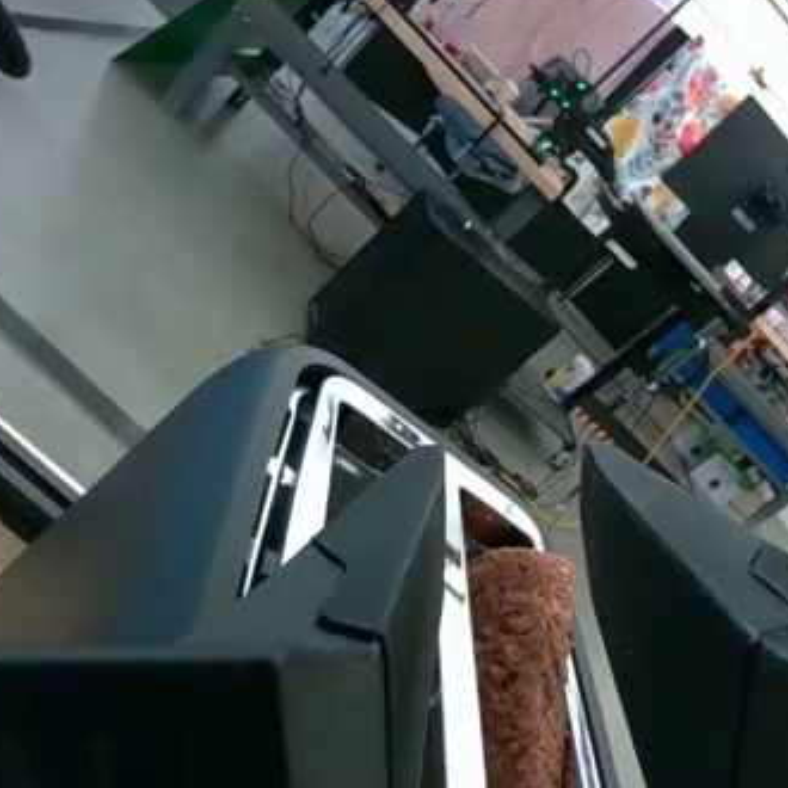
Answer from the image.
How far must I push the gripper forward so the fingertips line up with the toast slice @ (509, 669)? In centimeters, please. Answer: Roughly 5.8 cm
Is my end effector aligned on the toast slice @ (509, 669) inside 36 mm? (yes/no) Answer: No
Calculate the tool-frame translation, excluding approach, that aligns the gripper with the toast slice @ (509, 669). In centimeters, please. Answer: 0.1 cm to the right, 8.5 cm down
